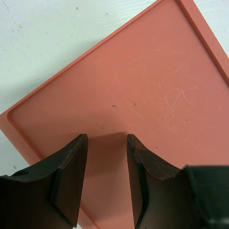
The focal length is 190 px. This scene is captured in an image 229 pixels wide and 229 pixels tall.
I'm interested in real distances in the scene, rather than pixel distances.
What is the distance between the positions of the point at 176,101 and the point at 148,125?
30 millimetres

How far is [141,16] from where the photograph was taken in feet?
0.465

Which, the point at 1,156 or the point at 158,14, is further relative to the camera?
the point at 1,156

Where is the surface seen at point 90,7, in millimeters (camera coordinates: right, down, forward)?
(-36, -159, 278)

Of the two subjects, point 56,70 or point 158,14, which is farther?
point 56,70

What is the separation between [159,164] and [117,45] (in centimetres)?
9.9

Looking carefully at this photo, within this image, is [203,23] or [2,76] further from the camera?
[2,76]

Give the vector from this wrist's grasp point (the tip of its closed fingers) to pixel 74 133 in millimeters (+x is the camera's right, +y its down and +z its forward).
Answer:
(-25, -4, 1)

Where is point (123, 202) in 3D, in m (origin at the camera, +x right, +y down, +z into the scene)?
(0.008, 0.076, 0.159)

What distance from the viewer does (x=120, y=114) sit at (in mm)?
150

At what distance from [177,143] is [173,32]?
0.292 ft

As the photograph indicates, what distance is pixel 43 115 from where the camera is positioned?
14.7 cm

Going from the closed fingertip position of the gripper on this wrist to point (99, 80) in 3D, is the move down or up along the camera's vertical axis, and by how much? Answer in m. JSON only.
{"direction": "up", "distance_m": 0.045}

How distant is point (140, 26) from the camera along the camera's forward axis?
0.469ft

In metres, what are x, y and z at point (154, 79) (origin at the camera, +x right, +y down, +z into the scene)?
(0.032, -0.027, 0.149)

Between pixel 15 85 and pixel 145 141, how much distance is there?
22.9cm

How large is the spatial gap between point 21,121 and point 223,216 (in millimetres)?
148

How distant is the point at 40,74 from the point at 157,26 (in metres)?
0.201

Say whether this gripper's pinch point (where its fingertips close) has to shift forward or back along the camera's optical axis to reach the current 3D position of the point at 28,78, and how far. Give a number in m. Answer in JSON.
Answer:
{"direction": "forward", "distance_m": 0.133}

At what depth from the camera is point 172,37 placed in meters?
0.145

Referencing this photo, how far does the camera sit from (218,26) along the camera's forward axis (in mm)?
291

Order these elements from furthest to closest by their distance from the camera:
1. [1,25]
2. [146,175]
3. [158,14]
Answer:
[1,25]
[158,14]
[146,175]

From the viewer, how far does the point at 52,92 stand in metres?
0.145

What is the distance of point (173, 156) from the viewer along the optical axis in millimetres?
157

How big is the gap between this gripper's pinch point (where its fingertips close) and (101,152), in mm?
14

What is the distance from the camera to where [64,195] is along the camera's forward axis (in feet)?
0.266

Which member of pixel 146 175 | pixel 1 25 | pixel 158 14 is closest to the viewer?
pixel 146 175
